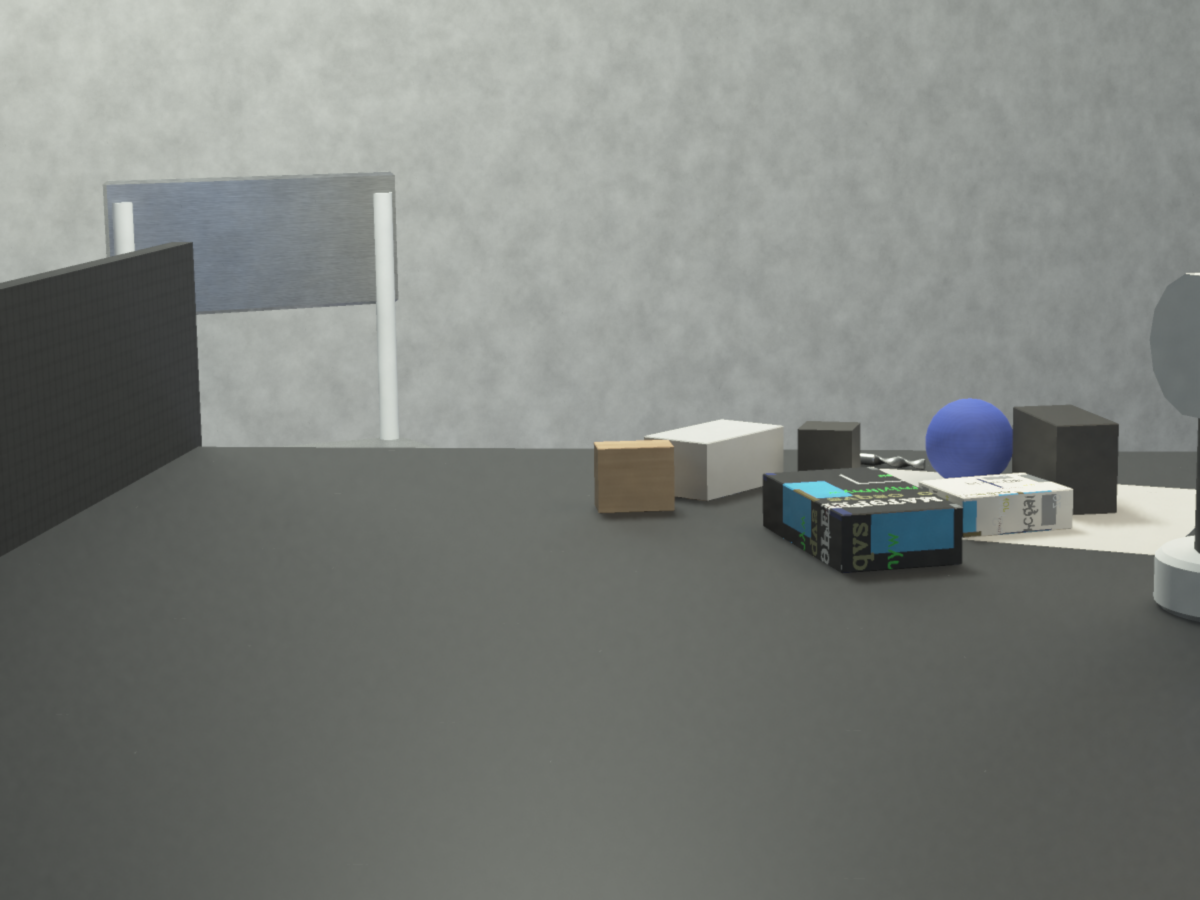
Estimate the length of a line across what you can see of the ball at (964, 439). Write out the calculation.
True span ≈ 6.8 cm
Edges: (925, 439), (1012, 439)
Apparent span = 1012 − 925 = 87 px
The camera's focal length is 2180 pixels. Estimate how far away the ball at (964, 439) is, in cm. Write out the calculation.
Depth = focal length × true span / apparent span = 2180 × 6.8 / 87 = 170.4 cm
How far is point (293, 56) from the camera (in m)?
3.979
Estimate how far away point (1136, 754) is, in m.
1.050
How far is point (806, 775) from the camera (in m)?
1.025
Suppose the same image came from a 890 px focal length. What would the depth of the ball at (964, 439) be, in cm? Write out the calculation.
Depth = focal length × true span / apparent span = 890 × 6.8 / 87 = 69.6 cm
